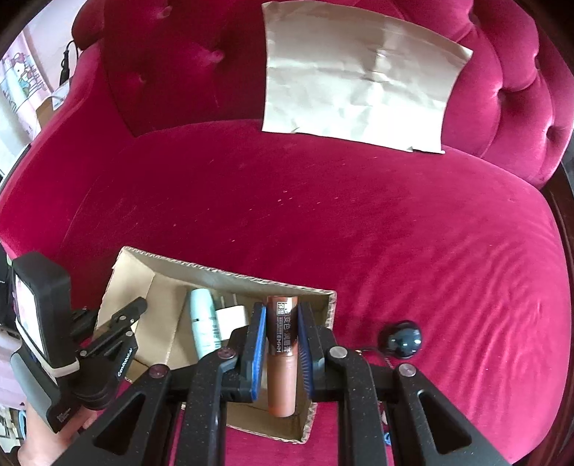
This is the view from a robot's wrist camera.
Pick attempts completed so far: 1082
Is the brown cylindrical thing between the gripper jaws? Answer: Yes, it's between them.
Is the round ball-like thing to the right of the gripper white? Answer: No, the round thing to the right of the gripper is black.
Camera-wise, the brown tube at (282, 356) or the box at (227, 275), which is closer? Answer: Should be the brown tube.
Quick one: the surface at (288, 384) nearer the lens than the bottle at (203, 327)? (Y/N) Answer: Y.
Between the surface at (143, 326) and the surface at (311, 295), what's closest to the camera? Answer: The closer one is the surface at (311, 295).
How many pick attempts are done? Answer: 1082 pick attempts
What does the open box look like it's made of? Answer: It looks like it's made of cardboard.
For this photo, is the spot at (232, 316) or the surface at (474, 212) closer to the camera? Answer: The spot at (232, 316), by the look of it.
